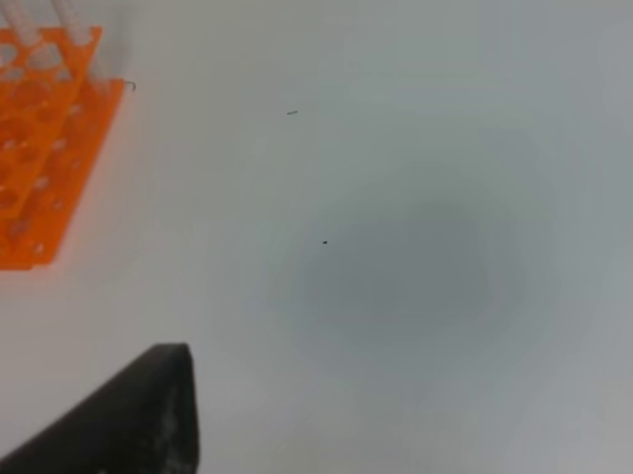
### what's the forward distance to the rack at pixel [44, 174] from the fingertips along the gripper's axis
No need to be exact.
34 centimetres

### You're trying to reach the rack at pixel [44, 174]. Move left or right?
left

